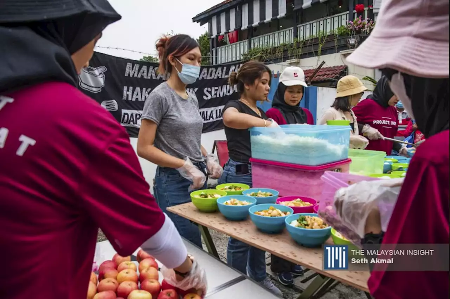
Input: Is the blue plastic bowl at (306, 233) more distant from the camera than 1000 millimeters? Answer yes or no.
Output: yes
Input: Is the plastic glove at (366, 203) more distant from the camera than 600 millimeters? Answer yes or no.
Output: yes
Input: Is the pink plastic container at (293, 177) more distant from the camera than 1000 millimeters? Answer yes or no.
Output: yes
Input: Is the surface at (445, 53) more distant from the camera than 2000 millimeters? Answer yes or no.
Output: no
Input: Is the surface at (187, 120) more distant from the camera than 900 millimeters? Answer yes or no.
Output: yes
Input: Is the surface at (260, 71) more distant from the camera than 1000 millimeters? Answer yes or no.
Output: yes
